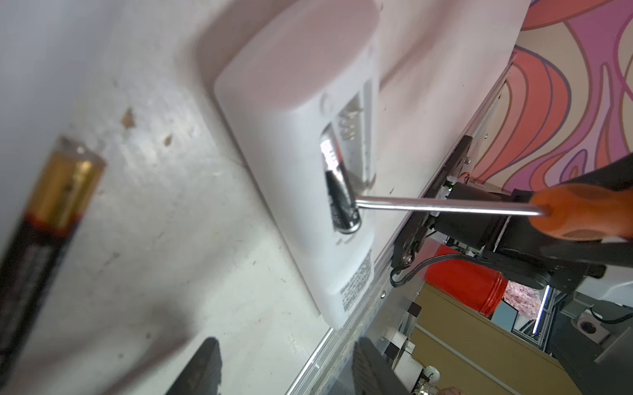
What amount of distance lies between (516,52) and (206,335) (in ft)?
2.00

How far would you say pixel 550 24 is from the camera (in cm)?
45.4

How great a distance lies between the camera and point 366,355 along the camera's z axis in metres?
0.09

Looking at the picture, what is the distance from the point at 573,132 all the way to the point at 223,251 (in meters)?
0.65

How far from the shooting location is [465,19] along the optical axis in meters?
0.20

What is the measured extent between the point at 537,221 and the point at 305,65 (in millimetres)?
134

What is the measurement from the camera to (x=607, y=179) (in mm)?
164

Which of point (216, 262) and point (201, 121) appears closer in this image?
point (201, 121)

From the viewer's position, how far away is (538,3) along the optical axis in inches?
17.61

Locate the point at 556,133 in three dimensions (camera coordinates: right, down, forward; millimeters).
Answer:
(420, -105, 541)

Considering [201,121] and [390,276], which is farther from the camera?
[390,276]

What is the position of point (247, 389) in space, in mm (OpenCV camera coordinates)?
(-38, 98, 149)

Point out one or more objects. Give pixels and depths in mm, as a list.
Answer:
- remote control (291, 95): 58 mm
- loose battery (25, 271): 39 mm

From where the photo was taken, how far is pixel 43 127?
0.04m

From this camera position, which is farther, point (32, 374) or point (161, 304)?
point (161, 304)

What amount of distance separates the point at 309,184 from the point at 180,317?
0.06 metres

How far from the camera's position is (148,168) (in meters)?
0.06

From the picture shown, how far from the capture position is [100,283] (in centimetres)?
6.0
